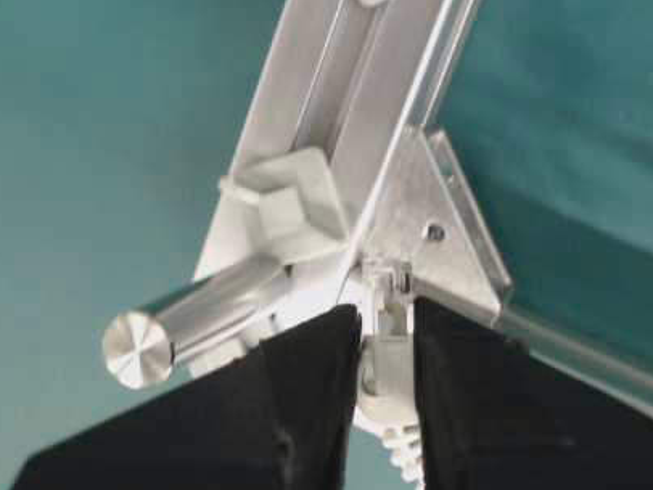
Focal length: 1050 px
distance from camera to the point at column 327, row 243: 0.20 metres
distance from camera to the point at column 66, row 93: 0.25 metres
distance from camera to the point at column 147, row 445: 0.09 metres
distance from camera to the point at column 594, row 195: 0.21 metres
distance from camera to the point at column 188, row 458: 0.09 metres
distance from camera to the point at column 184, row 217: 0.25 metres
